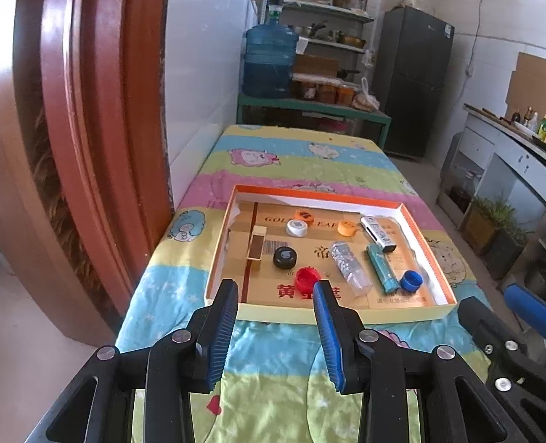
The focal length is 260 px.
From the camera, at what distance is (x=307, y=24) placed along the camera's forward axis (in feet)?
6.365

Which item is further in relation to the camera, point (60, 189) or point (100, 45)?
point (60, 189)

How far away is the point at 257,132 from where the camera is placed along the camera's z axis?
0.767 m

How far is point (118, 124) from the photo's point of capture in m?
0.233

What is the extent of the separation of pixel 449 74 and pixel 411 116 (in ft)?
2.277

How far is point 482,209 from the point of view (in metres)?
1.149

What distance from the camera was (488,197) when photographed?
1.189m

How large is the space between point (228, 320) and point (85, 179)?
286 mm

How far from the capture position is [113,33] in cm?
17.1

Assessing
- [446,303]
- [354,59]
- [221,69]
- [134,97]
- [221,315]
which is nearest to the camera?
[221,315]

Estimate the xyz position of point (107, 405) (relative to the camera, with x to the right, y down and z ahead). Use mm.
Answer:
(-43, 48, 44)

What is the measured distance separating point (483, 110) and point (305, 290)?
163.4 centimetres

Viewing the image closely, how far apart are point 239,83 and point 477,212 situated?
1.502 m

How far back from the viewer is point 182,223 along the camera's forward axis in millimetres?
381

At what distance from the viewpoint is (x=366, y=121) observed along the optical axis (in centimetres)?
246.2

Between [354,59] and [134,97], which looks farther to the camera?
[354,59]

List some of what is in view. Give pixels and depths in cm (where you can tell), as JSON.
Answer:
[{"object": "clear lighter", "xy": [350, 268]}, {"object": "teal lighter", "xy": [381, 270], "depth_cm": 32.3}, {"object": "black cap", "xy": [284, 257], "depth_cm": 32.5}, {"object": "cartoon-print quilt", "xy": [282, 377], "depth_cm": 21.5}, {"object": "small brown box", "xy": [256, 245], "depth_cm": 32.8}, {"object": "blue water jug", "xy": [270, 58]}]

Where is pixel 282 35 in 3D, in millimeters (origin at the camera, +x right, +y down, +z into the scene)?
(39, -901, 1024)
